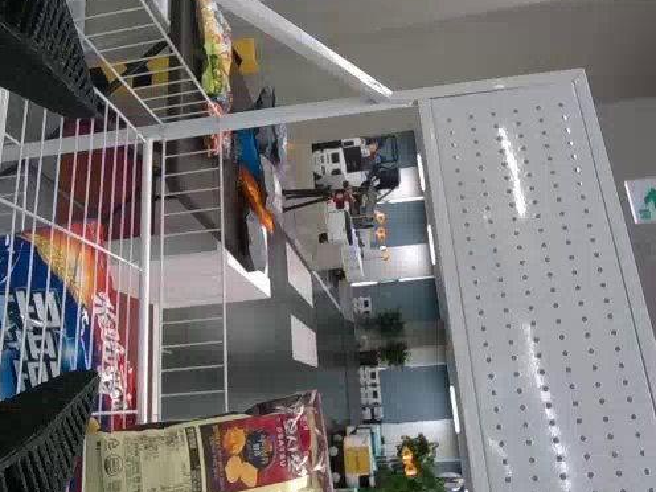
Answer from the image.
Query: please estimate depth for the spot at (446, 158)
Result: about 0.587 m
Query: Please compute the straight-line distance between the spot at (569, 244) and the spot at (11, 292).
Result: about 0.541 m
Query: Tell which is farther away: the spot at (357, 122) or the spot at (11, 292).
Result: the spot at (357, 122)
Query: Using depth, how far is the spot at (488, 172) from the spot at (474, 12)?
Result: about 1.539 m
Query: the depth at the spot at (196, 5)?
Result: about 1.455 m
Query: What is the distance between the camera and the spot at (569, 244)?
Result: about 0.551 m
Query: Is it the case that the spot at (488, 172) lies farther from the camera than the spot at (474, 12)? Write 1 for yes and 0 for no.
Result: 0
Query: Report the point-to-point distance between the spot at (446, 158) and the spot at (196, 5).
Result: about 1.164 m
